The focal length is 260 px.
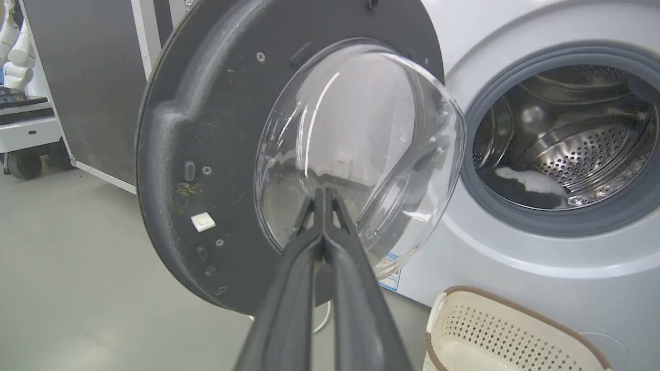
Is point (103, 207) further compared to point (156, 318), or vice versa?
point (103, 207)

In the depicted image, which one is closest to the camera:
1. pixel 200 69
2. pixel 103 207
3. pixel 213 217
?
pixel 200 69

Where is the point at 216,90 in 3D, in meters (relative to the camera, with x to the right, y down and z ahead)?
(-0.089, -0.074, 0.199)

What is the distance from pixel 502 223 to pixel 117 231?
1299 millimetres

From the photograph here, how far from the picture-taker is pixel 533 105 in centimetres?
72.0

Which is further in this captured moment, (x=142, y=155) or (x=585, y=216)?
(x=585, y=216)

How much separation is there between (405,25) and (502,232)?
45.7 centimetres

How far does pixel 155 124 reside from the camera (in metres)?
0.189

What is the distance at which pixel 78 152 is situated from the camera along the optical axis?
1122mm

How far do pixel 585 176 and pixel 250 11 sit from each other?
85.0cm

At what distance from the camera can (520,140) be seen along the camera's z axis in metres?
0.767

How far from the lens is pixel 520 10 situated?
0.383m

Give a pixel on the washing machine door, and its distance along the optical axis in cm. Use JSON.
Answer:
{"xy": [202, 128], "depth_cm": 20.1}

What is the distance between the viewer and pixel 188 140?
19.8cm

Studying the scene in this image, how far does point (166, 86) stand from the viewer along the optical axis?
0.619 ft

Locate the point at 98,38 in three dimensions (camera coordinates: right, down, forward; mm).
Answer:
(-765, -485, 790)

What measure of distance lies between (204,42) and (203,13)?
0.066ft

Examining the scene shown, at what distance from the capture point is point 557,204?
54.9cm
